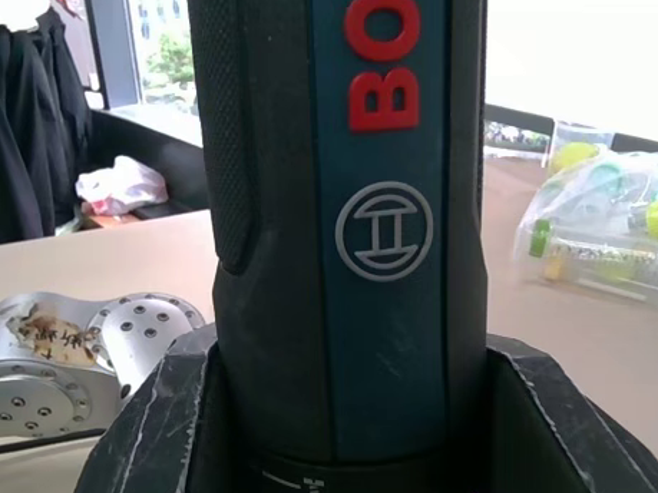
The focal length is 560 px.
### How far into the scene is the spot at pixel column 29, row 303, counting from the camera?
Roughly 254 mm from the viewpoint.

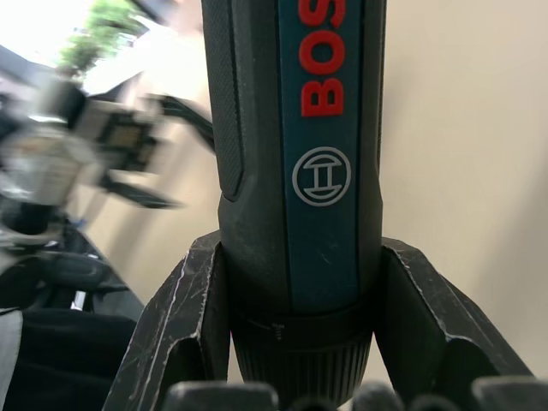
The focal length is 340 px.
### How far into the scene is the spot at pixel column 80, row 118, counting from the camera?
Roughly 276 mm from the viewpoint.

